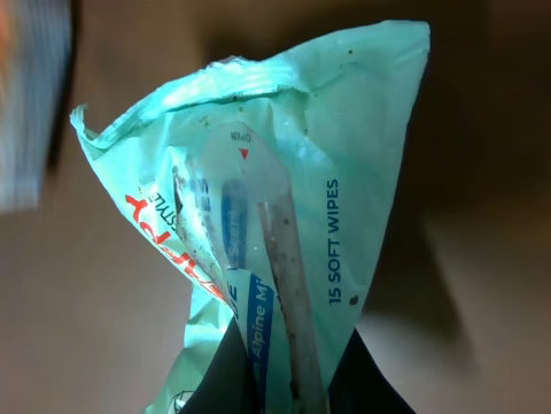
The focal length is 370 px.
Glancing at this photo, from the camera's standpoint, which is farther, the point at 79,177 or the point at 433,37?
the point at 79,177

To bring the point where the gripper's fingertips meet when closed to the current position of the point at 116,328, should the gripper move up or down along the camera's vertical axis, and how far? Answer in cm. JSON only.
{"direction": "down", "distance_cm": 1.9}

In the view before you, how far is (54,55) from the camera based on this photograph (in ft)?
0.401

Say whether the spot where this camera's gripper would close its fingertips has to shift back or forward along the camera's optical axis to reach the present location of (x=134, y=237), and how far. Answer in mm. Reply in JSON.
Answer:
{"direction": "forward", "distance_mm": 52}

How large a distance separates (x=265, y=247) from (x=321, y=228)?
0.012 meters

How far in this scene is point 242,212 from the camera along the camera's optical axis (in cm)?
7.4

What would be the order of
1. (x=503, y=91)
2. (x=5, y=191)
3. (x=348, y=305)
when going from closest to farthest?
(x=348, y=305) < (x=503, y=91) < (x=5, y=191)

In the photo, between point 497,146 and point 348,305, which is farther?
point 497,146

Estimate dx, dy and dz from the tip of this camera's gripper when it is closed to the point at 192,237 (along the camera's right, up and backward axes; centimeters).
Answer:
(-2.0, 2.7, 0.8)

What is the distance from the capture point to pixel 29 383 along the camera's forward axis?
0.203 m

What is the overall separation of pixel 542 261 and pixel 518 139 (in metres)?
0.034

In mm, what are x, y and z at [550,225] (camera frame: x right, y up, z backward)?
(73, -5, -96)

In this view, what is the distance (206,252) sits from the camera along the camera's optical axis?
0.083 meters

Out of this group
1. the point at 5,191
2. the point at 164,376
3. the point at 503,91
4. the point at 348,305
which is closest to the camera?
the point at 348,305

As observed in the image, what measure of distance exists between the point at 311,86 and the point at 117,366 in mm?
157

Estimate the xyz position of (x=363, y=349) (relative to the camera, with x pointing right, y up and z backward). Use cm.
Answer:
(1.6, -2.5, -6.7)

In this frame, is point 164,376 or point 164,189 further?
point 164,376

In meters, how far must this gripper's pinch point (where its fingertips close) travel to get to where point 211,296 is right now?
0.027

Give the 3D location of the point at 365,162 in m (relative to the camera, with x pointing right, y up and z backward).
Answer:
(0.019, 0.009, -0.078)

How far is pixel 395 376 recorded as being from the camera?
12.5cm

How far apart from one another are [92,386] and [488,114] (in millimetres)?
205

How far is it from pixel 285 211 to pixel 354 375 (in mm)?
32

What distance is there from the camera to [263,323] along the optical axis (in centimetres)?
6.9

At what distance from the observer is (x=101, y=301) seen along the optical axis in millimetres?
164

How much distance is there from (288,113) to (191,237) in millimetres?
37

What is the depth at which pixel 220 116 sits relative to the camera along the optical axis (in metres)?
0.092

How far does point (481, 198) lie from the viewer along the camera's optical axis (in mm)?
100
